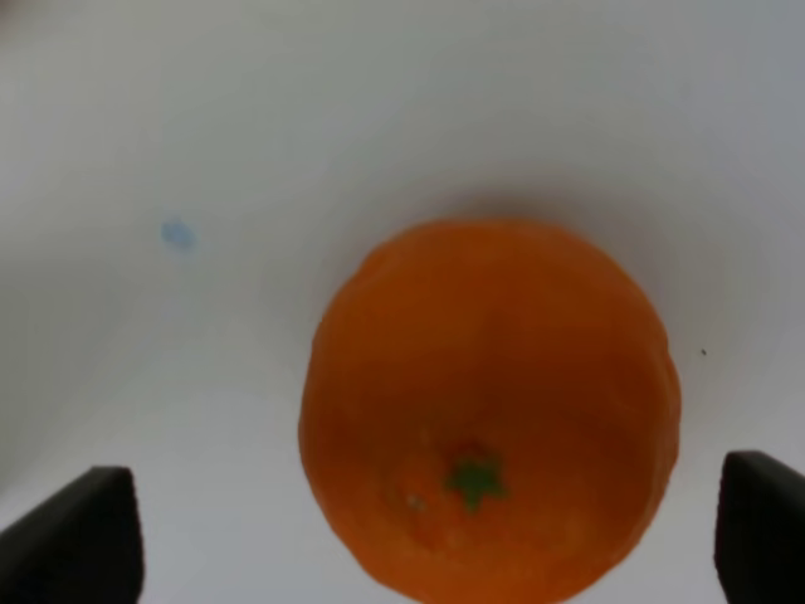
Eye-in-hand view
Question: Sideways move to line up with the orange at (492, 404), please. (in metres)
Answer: Right 0.013 m

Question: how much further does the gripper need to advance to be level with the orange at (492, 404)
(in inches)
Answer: 0.6 in

